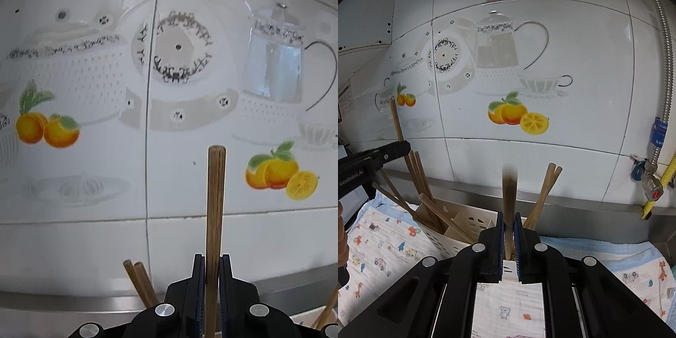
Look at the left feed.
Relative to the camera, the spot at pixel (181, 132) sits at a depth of 21.9 cm.
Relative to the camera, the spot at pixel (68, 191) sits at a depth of 22.5 cm.
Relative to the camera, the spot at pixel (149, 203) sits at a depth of 23.9 cm.
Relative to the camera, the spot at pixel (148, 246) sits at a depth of 25.6 cm.
